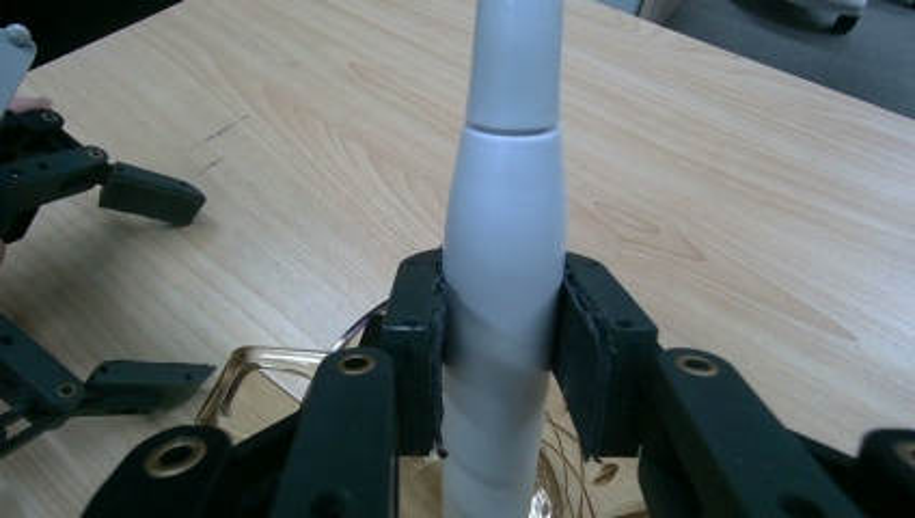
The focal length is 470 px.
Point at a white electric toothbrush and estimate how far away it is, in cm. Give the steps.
Position in the image: (503, 253)
Edges: (443, 259), (562, 259)
Span in pixels = 562 - 443 = 119 px
Physical span: about 2.2 cm
Distance = focal length * physical span / span in pixels = 470 * 2.2 / 119 = 8.7 cm
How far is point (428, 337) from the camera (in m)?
0.074
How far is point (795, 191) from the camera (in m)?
0.261
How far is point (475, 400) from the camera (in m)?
0.095
